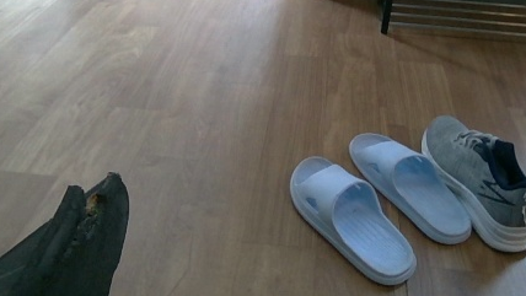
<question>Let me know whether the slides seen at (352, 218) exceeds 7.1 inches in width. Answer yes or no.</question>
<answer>No</answer>
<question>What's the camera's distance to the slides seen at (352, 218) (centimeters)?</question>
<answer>Roughly 69.2 centimeters</answer>
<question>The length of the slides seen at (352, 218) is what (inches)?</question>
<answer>Roughly 8.9 inches</answer>
